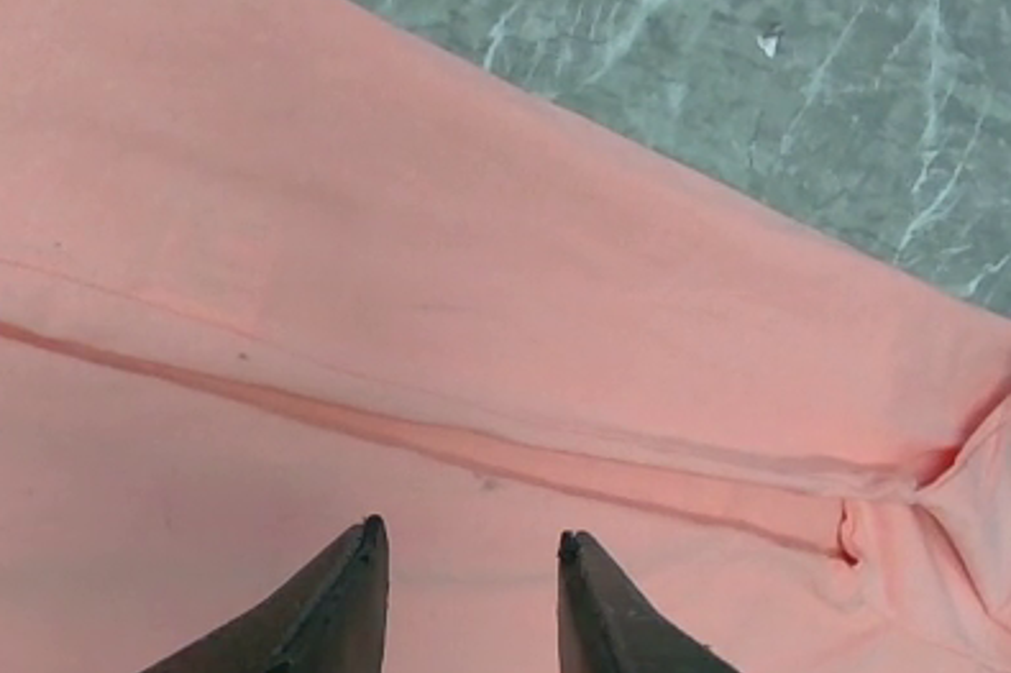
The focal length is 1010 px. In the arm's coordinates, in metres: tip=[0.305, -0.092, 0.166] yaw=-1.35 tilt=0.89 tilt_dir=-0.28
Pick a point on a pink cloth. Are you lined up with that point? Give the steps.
Pink cloth: pixel (124, 269)
Where the gripper would land if lowered straight down: (210, 431)
Error right in the image ≈ -0.022 m
Error up in the image ≈ 0.045 m
Image right, in the arm's axes = (cos(yaw), sin(yaw)) = (cos(-1.35), sin(-1.35)) = (0.219, -0.976)
Image up, in the arm's axes = (-sin(yaw), cos(yaw)) = (0.976, 0.219)
Move = error right * image right + error up * image up = -0.022 * (0.219, -0.976) + 0.045 * (0.976, 0.219) = (0.039, 0.031) m
New position = tip + move = (0.305, -0.092) + (0.039, 0.031) = (0.344, -0.061) m
Distance to move = sqrt(0.039^2 + 0.031^2) = 0.050 m
Lined up (within 0.02 m)? 0.050 >= 0.02, so no
